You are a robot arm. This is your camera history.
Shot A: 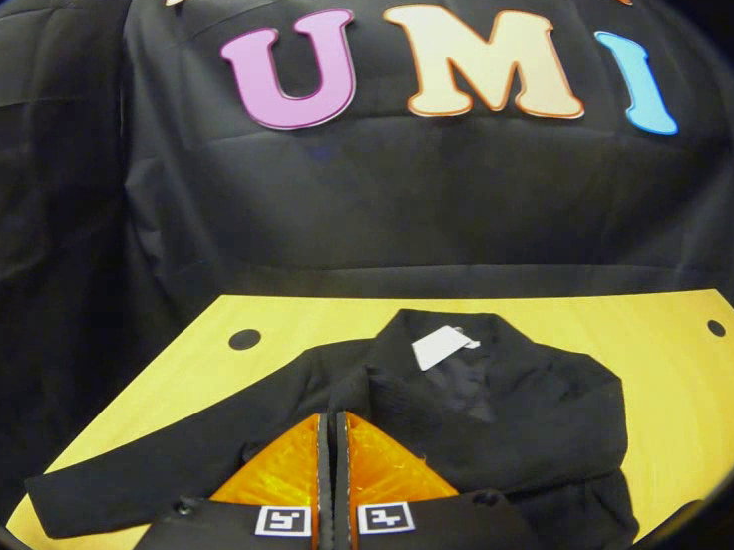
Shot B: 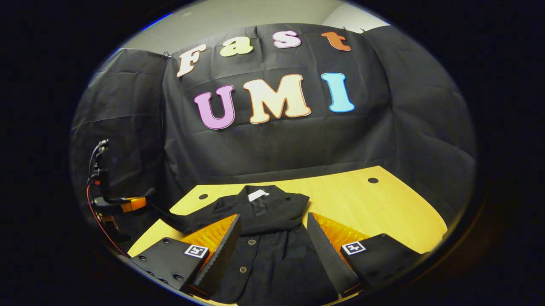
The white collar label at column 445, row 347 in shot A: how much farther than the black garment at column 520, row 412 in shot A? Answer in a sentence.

Relative to the black garment at column 520, row 412 in shot A, the white collar label at column 445, row 347 in shot A is further back by 0.132 meters.

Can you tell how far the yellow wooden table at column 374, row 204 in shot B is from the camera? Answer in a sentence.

The yellow wooden table at column 374, row 204 in shot B is at a depth of 0.376 meters.

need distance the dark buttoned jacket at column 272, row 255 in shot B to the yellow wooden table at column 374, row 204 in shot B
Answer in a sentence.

The direct distance between the dark buttoned jacket at column 272, row 255 in shot B and the yellow wooden table at column 374, row 204 in shot B works out to 0.392 meters.

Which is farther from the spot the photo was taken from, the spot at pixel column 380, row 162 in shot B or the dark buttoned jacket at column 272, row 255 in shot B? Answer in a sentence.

Between the spot at pixel column 380, row 162 in shot B and the dark buttoned jacket at column 272, row 255 in shot B, the object deeper in the scene is the spot at pixel column 380, row 162 in shot B.

